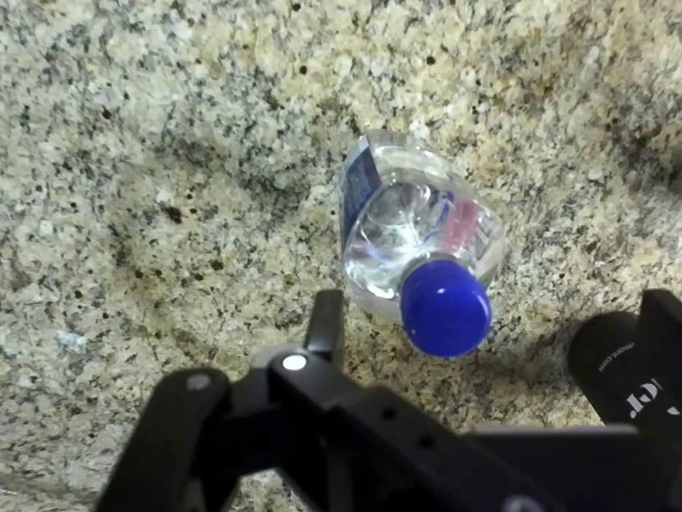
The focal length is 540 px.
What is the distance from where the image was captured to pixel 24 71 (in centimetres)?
31.7

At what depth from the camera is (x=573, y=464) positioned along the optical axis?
8.5 cm

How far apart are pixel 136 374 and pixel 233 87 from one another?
211mm

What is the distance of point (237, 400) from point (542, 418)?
0.38 m

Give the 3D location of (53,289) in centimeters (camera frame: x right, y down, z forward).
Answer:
(-18.3, 2.1, 36.8)

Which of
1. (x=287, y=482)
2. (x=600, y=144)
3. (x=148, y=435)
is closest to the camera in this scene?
(x=148, y=435)

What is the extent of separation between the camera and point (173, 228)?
13.94 inches

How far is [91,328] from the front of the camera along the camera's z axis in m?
0.38

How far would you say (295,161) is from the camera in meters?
0.34

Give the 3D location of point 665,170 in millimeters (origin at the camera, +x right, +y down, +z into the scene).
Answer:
(217, -58, 346)

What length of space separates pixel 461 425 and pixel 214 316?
0.21m

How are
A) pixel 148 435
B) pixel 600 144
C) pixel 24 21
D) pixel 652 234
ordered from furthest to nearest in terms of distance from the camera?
pixel 652 234 → pixel 600 144 → pixel 24 21 → pixel 148 435

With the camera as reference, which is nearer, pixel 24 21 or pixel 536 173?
pixel 24 21

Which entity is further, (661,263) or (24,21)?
(661,263)

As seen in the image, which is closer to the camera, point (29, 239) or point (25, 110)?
point (25, 110)

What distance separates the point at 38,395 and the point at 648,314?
15.38 inches

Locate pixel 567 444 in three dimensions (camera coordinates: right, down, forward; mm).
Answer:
(39, 32, 90)

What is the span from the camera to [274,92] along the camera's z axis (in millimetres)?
323

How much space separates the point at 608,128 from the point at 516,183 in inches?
2.64

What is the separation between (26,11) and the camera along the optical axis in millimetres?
305

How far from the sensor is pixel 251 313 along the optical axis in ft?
1.25

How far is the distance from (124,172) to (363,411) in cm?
29.2

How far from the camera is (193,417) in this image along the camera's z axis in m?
0.10
